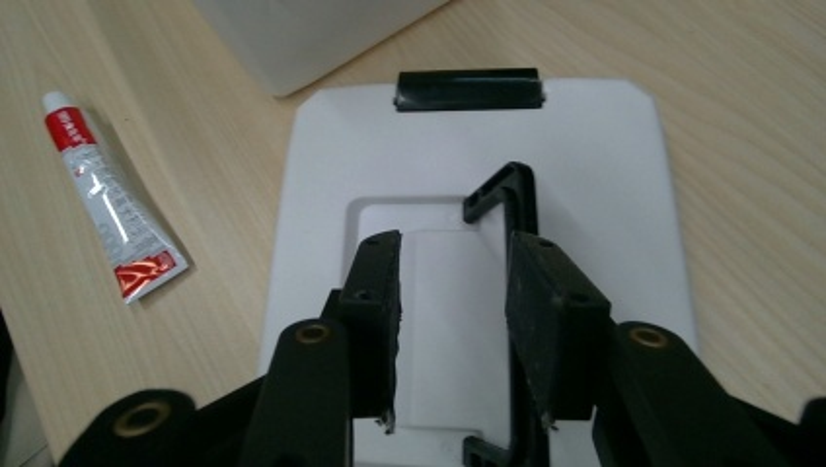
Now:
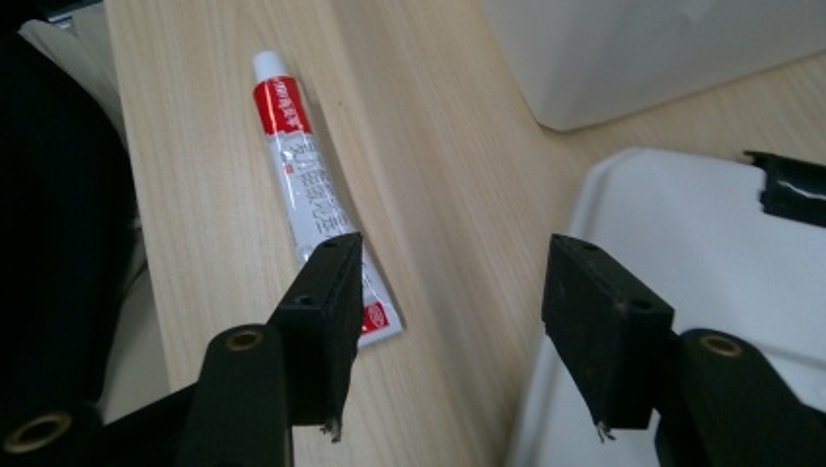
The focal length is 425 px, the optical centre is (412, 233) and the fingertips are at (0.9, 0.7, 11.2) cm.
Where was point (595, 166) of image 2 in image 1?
[296, 112]
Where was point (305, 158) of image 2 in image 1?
[89, 162]
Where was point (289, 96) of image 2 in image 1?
[72, 120]
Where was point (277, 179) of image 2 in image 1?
[72, 184]
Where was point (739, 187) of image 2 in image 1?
[381, 100]
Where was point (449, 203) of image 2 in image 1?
[214, 168]
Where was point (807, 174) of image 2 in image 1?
[425, 77]
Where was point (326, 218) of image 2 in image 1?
[114, 201]
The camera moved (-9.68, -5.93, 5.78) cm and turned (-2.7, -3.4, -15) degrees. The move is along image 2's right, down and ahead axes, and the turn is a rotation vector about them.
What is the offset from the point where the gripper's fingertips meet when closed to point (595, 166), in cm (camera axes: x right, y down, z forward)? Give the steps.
Match in image 1: (296, 112)
Lens distortion: small
Corrected for the turn = (296, 112) rotated by (2.7, 3.4, 15) degrees = (359, 69)
Parallax in x = 359 - 595 = -236 px
Pixels from centre = 359 - 412 = -53 px
Depth = (focal length * move right - pixels from centre * move ahead) / parallax = (425 * (-9.68) - (-53) * 5.78) / (-236) = (-4114 - (-306.34)) / (-236) = -3807.66 / (-236) = 16.1 cm
Right of the camera = (x - centre x) * depth / focal length = (595 - 412) * 16.1 / 425 = 6.9 cm
Down from the camera = (y - centre y) * depth / focal length = (166 - 233) * 16.1 / 425 = -2.5 cm
Offset = (right, down, depth) - fingertips = (6.9, -2.5, 16.1) - (0.9, 0.7, 11.2) = (6.0, -3.2, 4.9) cm
Would closing now pinch that exact spot? no
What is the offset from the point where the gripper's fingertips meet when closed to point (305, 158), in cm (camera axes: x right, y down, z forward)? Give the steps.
Match in image 1: (89, 162)
Lens distortion: small
Corrected for the turn = (89, 162) rotated by (2.7, 3.4, 15) degrees = (154, 69)
Parallax in x = 154 - 305 = -151 px
Pixels from centre = 154 - 412 = -258 px
Depth = (focal length * move right - pixels from centre * move ahead) / parallax = (425 * (-9.68) - (-258) * 5.78) / (-151) = (-4114 - (-1491.24)) / (-151) = -2622.76 / (-151) = 17.4 cm
Right of the camera = (x - centre x) * depth / focal length = (305 - 412) * 17.4 / 425 = -4.4 cm
Down from the camera = (y - centre y) * depth / focal length = (158 - 233) * 17.4 / 425 = -3.1 cm
Offset = (right, down, depth) - fingertips = (-4.4, -3.1, 17.4) - (0.9, 0.7, 11.2) = (-5.3, -3.8, 6.2) cm
Would closing now pinch that exact spot? no
